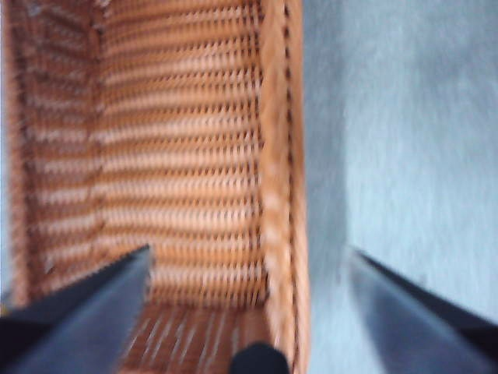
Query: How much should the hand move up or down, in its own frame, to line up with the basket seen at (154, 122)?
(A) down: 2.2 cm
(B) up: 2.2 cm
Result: B
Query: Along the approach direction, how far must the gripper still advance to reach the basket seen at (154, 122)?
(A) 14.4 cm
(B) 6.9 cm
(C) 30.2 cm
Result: A
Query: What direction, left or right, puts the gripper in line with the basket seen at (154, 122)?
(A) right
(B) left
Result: B
